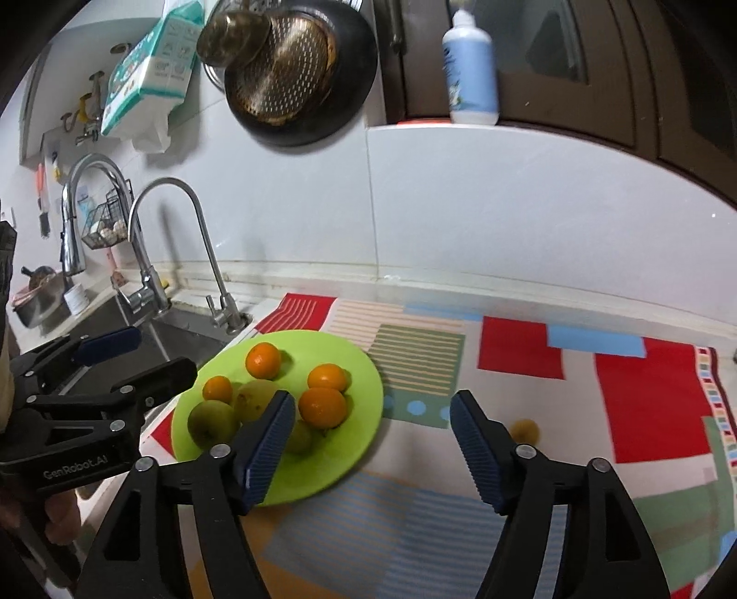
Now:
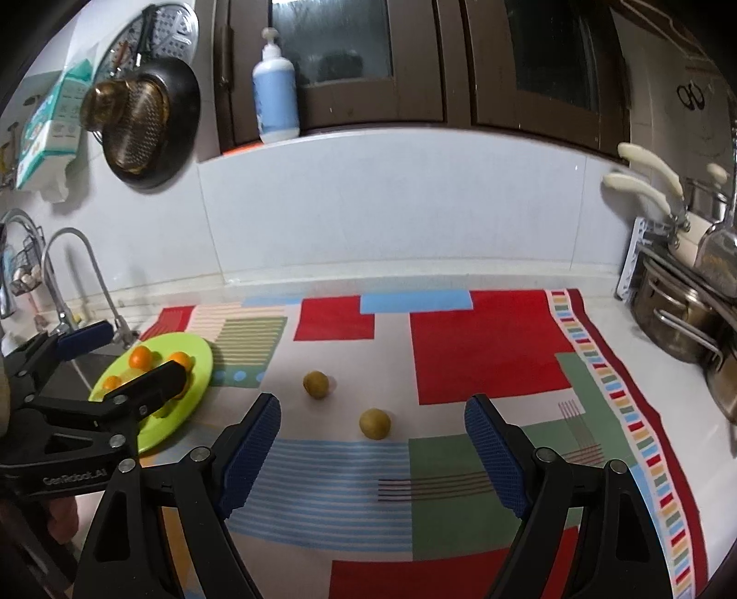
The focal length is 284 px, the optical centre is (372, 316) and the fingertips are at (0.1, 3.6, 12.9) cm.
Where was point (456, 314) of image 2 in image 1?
[634, 362]
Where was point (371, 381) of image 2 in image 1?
[568, 431]
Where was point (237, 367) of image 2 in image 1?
[410, 394]
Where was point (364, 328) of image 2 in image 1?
[553, 364]
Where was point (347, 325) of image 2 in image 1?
[535, 358]
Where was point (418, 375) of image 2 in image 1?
[610, 428]
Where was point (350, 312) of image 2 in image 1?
[537, 343]
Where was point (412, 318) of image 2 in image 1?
[597, 360]
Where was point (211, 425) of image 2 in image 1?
[397, 479]
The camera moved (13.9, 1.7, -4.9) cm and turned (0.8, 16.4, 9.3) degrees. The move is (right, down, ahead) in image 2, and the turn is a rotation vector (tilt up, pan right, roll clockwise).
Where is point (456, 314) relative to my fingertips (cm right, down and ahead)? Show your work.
Match in image 1: (634, 362)
Lens distortion: too large to triangulate
Depth ≈ 37.0 cm
Right of the camera ≈ 11.3 cm
Down from the camera ≈ -0.3 cm
Offset = (right, down, depth) - fingertips = (11.3, -0.3, 37.0) - (0.1, 3.6, 12.9) = (11.2, -3.9, 24.1) cm
Is that point where the fingertips would close? no
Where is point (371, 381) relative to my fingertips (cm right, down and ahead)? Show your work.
Match in image 1: (568, 431)
Lens distortion: too large to triangulate
Depth ≈ 29.6 cm
Right of the camera ≈ -0.2 cm
Down from the camera ≈ 6.9 cm
Offset = (right, down, depth) - fingertips = (-0.2, 6.9, 29.6) - (0.1, 3.6, 12.9) = (-0.3, 3.3, 16.7) cm
Is that point where the fingertips would close? no
